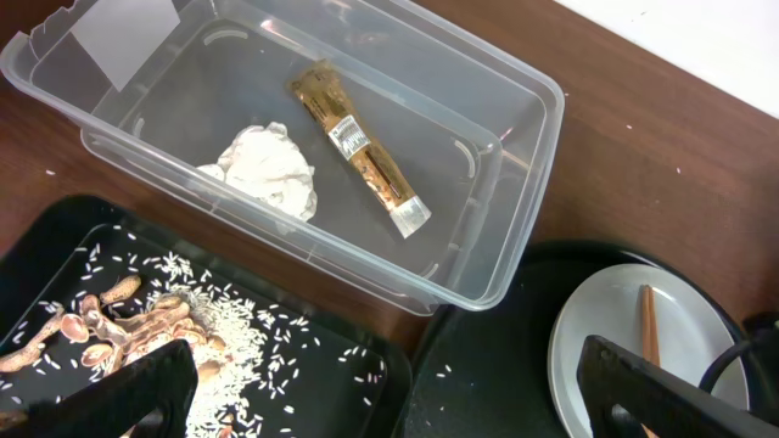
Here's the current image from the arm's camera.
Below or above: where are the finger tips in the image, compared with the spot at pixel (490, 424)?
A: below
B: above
B
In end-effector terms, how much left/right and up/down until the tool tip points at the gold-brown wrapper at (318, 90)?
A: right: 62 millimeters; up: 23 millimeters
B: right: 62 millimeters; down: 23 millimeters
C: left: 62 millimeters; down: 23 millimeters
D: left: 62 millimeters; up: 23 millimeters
D
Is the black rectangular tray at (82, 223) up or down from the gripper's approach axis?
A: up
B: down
B
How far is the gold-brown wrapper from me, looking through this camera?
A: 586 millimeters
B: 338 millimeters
B
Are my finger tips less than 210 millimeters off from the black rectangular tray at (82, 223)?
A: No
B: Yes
A
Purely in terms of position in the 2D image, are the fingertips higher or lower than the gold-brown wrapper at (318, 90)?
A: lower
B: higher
A
